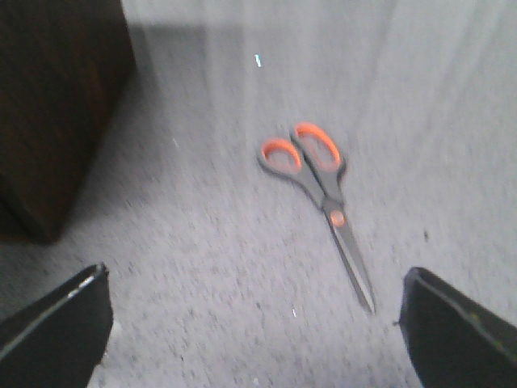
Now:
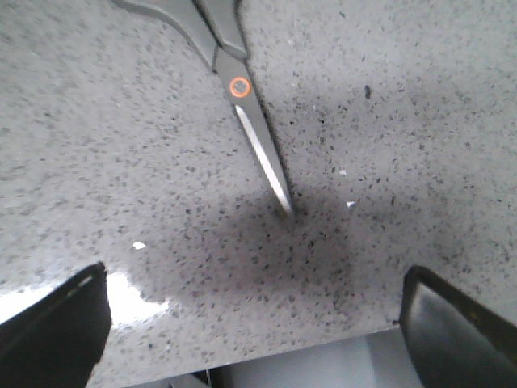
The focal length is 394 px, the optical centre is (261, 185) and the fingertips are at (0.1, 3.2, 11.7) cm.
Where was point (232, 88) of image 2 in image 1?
[333, 218]
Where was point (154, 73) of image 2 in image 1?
[284, 208]
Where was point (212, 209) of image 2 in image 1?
[312, 292]
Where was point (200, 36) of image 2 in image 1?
[313, 188]
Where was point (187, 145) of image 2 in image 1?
[299, 250]
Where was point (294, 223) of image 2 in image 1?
[373, 312]
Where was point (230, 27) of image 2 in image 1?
[333, 185]
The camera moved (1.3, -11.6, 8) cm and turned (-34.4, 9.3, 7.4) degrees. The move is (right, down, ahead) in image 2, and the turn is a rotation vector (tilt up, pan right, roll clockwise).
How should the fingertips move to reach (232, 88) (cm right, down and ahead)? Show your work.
Match in image 1: (333, 218)
Lens distortion: small
Without the rotation = (333, 218) rotated by (34.4, -9.3, -7.4) degrees = (259, -44)
Parallax in y = -44 − 88 = -132 px
Pixels from centre = -44 − 185 = -229 px
Depth = (focal length × move down − pixels from centre × move ahead) / parallax = (394 × (-11.6) − (-229) × 8) / (-132) = (-4570.4 − (-1832)) / (-132) = -2738.4 / (-132) = 20.7 cm
Right of the camera = (x − centre x) × depth / focal length = (232 − 261) × 20.7 / 394 = -1.5 cm
Down from the camera = (y − centre y) × depth / focal length = (88 − 185) × 20.7 / 394 = -5.1 cm
Offset = (right, down, depth) − fingertips = (-1.5, -5.1, 20.7) − (0.1, 3.2, 11.7) = (-1.6, -8.3, 9.0) cm
Between the fingers? no
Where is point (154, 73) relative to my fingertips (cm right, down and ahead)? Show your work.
Match in image 1: (284, 208)
Lens distortion: small
Without the rotation = (284, 208) rotated by (34.4, -9.3, -7.4) degrees = (202, -52)
Parallax in y = -52 − 73 = -125 px
Pixels from centre = -52 − 185 = -237 px
Depth = (focal length × move down − pixels from centre × move ahead) / parallax = (394 × (-11.6) − (-237) × 8) / (-125) = (-4570.4 − (-1896)) / (-125) = -2674.4 / (-125) = 21.4 cm
Right of the camera = (x − centre x) × depth / focal length = (154 − 261) × 21.4 / 394 = -5.8 cm
Down from the camera = (y − centre y) × depth / focal length = (73 − 185) × 21.4 / 394 = -6.1 cm
Offset = (right, down, depth) − fingertips = (-5.8, -6.1, 21.4) − (0.1, 3.2, 11.7) = (-5.9, -9.3, 9.7) cm
Between the fingers? no
